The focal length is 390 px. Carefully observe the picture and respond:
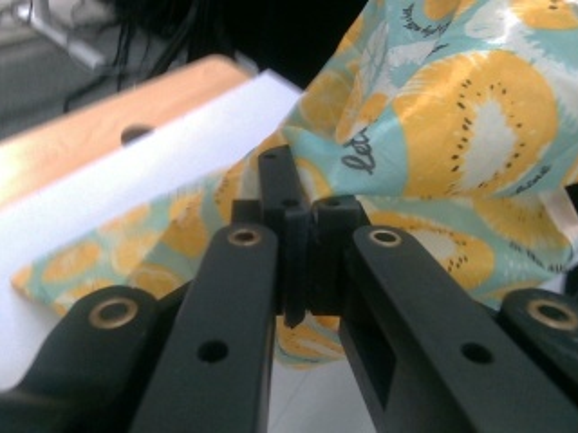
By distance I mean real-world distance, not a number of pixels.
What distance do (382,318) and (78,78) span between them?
5.495 feet

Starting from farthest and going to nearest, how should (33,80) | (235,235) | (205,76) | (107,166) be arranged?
(33,80)
(205,76)
(107,166)
(235,235)

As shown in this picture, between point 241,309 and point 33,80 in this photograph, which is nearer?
point 241,309

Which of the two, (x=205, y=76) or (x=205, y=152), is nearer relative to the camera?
(x=205, y=152)

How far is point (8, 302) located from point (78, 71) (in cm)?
145.4

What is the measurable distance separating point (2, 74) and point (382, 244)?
169.2 cm

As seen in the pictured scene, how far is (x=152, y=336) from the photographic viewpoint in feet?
0.196

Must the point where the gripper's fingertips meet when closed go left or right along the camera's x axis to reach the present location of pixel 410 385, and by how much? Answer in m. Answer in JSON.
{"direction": "right", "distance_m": 0.020}

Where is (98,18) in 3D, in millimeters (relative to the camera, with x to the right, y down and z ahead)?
(-820, -852, 1631)

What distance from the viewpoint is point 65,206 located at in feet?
1.181

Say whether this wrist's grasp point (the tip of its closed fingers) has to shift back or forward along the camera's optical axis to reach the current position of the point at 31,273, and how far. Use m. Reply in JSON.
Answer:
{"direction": "forward", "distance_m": 0.191}

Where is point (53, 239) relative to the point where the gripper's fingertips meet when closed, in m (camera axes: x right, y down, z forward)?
(-0.207, 0.025, 0.226)

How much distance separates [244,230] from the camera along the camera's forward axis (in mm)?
83

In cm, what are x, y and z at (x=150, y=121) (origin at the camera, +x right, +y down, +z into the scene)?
(-17.8, -12.2, 49.5)

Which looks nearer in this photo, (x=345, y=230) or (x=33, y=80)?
(x=345, y=230)

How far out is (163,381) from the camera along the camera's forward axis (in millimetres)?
48

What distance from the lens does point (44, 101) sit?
1.293 metres

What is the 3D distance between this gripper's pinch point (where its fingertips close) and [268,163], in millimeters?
13

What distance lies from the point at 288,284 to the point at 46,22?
1.829m

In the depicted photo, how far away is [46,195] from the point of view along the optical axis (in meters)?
0.361

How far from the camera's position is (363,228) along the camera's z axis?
8.7cm

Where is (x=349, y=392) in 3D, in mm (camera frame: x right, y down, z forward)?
(49, 144, 322)

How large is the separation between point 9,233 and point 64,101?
121.3 cm

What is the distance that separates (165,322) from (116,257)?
28.8 cm

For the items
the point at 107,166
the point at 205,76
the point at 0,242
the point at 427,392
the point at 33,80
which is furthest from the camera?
the point at 33,80

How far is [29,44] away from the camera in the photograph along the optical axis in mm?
1481

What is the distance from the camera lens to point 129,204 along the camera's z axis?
0.382 meters
